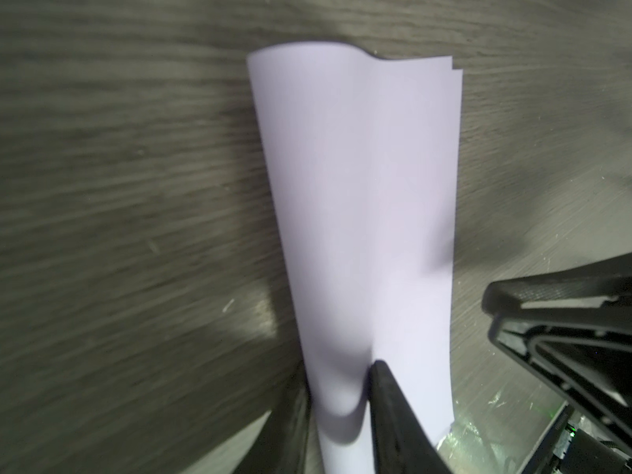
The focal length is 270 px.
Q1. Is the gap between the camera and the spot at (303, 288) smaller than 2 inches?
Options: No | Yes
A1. No

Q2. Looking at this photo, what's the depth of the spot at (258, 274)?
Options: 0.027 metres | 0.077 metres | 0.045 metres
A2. 0.077 metres

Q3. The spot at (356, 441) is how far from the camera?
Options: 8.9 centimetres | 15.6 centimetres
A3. 8.9 centimetres

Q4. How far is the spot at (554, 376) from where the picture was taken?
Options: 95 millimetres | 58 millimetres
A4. 95 millimetres

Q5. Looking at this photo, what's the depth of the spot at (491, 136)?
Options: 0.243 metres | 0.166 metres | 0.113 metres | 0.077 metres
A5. 0.113 metres

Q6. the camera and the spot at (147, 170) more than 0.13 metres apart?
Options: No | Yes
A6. No

